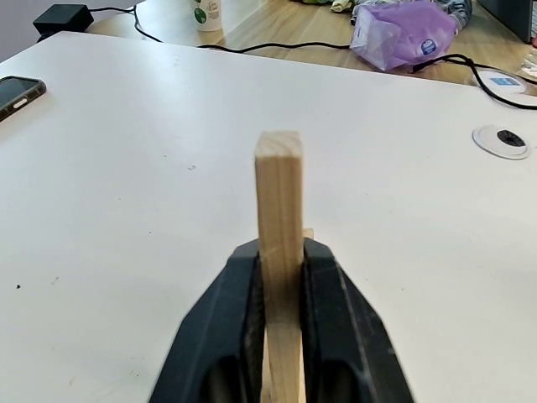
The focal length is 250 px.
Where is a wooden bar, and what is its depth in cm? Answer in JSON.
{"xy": [280, 192], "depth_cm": 6.8}
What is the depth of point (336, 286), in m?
0.067
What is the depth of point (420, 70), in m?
0.420
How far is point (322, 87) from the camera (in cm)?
35.5
